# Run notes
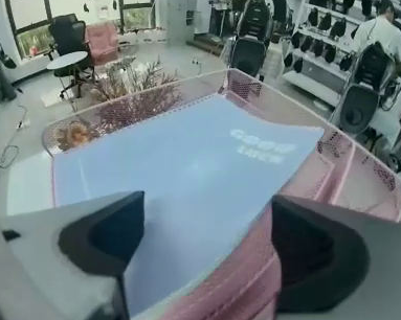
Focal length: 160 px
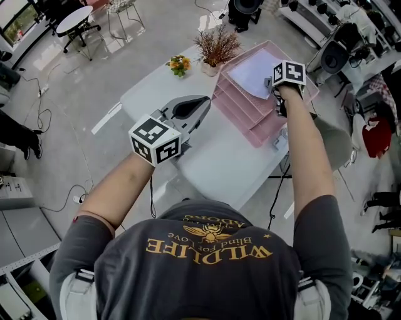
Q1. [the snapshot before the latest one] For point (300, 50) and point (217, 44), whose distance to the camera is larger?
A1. Point (217, 44) is the more distant one.

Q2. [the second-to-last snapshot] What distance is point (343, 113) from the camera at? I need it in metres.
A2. That's 1.18 meters.

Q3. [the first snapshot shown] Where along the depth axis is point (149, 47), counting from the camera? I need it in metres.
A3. Point (149, 47) sits about 3.09 meters away.

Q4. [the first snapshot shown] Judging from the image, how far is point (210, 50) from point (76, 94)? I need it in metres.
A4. Somewhere around 2.99 meters.

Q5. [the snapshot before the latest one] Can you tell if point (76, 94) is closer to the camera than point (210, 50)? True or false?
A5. True

